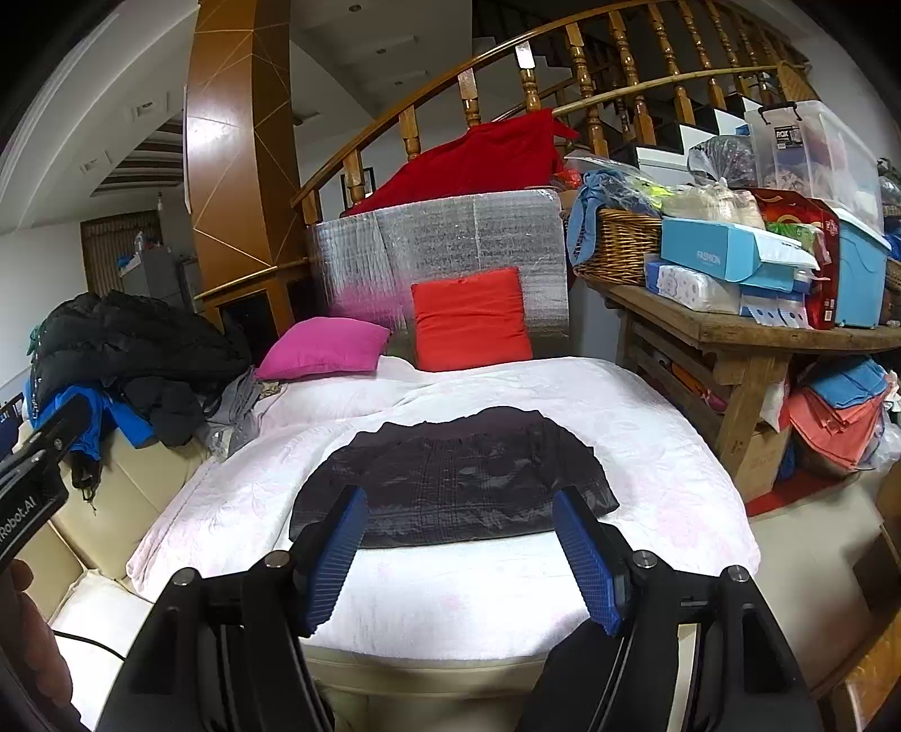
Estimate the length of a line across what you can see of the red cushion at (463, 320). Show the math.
Real size ~ 37.5 cm
Endpoints: (416, 328), (523, 312)
Size in the image = sqrt((523 - 416)**2 + (328 - 312)**2) = 108 px
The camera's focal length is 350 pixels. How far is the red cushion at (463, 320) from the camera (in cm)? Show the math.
Distance = focal length * real size / size in the image = 350 * 37.5 / 108 = 121.5 cm
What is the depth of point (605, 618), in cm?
6.7
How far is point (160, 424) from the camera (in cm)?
62.6
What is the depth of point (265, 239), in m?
0.992
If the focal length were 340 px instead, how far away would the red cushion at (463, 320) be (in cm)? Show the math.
Distance = focal length * real size / size in the image = 340 * 37.5 / 108 = 118.1 cm
